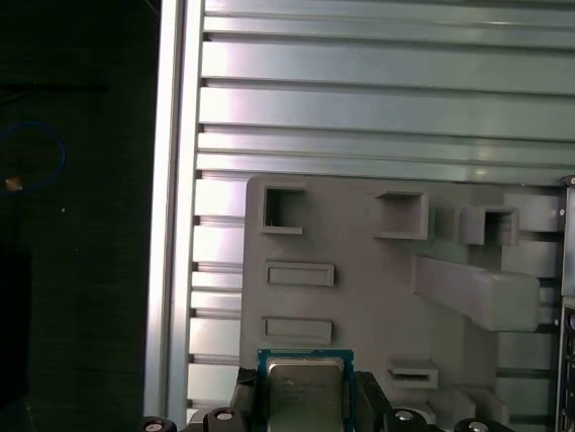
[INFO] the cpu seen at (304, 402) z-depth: 149 millimeters
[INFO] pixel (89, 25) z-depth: 1223 millimeters
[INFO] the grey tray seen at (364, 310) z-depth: 336 millimeters
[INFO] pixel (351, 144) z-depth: 348 millimeters
